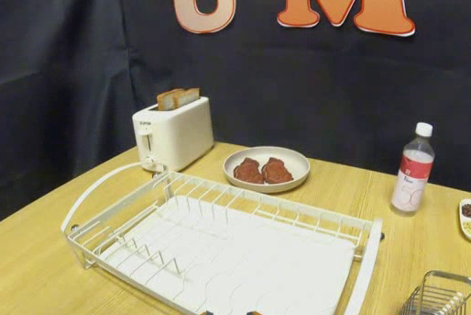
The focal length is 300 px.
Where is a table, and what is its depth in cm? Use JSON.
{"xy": [72, 309], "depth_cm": 33.8}
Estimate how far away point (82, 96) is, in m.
0.946
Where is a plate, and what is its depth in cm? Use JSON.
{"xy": [301, 168], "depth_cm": 65.8}
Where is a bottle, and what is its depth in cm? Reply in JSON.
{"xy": [412, 171], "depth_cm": 44.4}
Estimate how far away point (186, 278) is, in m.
0.386
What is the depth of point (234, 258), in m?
0.417
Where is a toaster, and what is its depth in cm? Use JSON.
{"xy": [173, 134], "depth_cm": 61.5}
